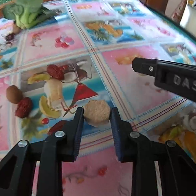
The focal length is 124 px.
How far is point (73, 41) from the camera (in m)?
0.232
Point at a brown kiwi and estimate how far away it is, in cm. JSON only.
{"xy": [14, 94], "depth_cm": 12.9}
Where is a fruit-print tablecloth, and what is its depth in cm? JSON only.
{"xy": [137, 89], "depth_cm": 16.5}
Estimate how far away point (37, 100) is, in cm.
14.7
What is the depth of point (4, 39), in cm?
24.8
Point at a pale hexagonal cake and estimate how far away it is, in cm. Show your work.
Position in the image: (97, 112)
Opposite edges: (96, 99), (96, 126)
Size in pixels = 126 - 99 = 27 px
Real size ≈ 2.7 cm
Depth = focal length * real size / size in pixels = 124 * 2.7 / 27 = 12.4 cm
